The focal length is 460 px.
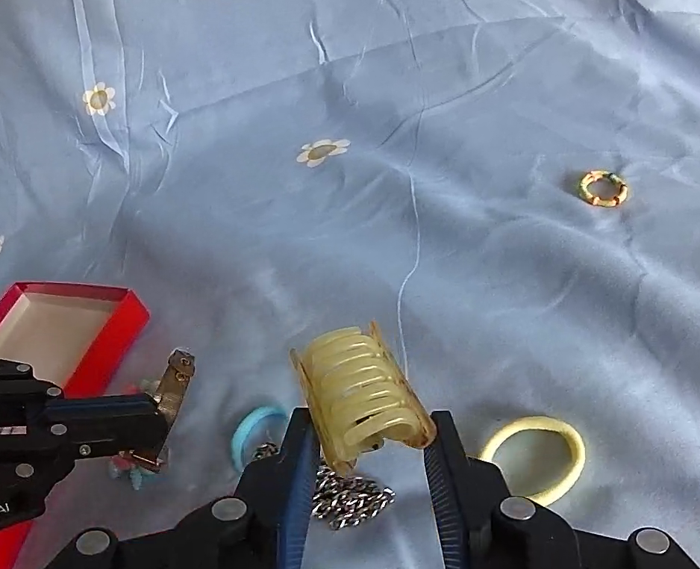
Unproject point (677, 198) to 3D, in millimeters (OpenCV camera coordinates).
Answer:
(191, -53, 216)

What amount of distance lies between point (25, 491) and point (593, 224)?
11.10 inches

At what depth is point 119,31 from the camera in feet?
1.504

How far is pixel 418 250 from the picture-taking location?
24.7 cm

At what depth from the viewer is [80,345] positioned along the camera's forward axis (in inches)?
12.15

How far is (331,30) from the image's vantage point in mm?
407

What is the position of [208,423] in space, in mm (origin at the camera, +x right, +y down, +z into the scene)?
(-73, 71, 221)

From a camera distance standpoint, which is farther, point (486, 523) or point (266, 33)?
point (266, 33)

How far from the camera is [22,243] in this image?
545mm

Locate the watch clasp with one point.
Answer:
[176,381]

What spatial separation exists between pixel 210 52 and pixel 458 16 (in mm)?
271

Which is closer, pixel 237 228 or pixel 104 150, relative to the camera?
pixel 237 228

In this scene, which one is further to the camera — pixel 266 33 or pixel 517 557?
pixel 266 33

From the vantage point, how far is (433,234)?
0.824 ft

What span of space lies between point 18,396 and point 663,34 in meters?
0.495

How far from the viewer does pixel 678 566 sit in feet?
0.165

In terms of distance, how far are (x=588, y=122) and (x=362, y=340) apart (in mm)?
270

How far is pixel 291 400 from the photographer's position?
21.4 centimetres
